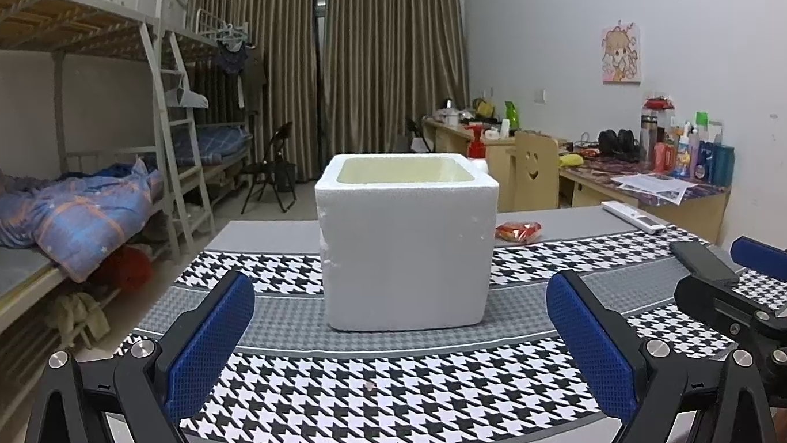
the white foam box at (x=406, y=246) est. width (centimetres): 17
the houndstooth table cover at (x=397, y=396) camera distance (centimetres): 25
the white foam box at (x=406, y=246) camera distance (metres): 0.32
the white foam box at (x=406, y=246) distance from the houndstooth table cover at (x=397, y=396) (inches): 5
